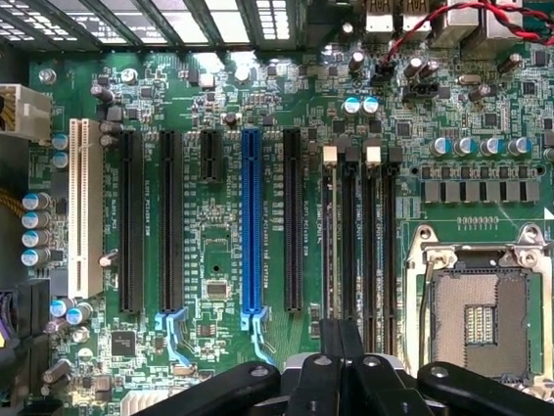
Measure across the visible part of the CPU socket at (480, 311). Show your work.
Real span ≈ 7.7 cm
Edge pixels: (405, 312), (552, 311)
Span in pixels = √((552 - 405)² + (312 - 311)²) = 147 px
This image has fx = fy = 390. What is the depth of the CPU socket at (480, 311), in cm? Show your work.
Distance = focal length × real span / span in pixels = 390 × 7.7 / 147 = 20.4 cm
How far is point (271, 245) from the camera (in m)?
0.20
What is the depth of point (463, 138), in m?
0.19
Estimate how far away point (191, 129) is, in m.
0.20
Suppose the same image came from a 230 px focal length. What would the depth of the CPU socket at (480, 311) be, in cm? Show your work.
Distance = focal length × real span / span in pixels = 230 × 7.7 / 147 = 12.0 cm
